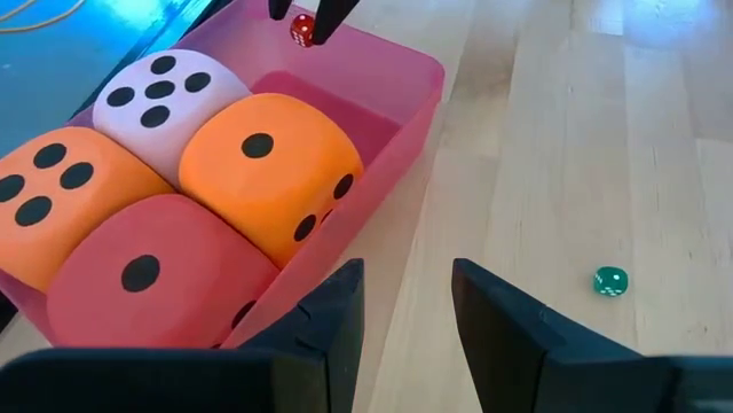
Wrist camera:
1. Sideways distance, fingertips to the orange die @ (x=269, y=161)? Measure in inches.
2.4 in left.
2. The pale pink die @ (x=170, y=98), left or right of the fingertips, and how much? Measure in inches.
4.9 in left.
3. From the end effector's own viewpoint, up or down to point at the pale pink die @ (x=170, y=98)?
Up.
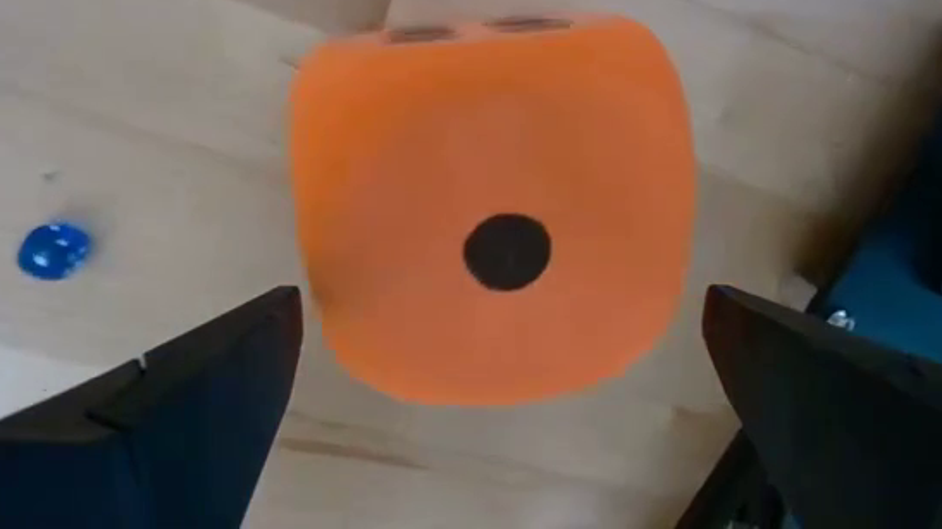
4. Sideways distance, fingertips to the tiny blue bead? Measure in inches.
5.5 in left.
